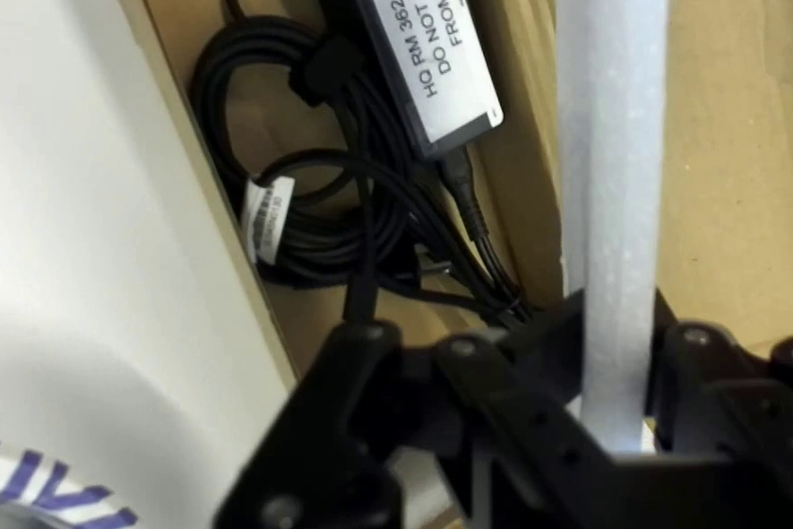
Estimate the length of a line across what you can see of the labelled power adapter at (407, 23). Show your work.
True size ~ 3.8 cm
Opposite edges: (370, 37), (467, 2)
Apparent size = sqrt((467 - 370)**2 + (37 - 2)**2) = 103 px
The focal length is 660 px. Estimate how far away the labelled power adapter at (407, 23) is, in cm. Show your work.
Distance from the camera = focal length * true size / apparent size = 660 * 3.8 / 103 = 24.3 cm
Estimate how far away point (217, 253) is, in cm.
24.1
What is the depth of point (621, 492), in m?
0.08
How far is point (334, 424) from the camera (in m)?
0.10
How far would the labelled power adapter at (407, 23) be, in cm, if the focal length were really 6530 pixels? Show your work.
Distance from the camera = focal length * true size / apparent size = 6530 * 3.8 / 103 = 240.9 cm
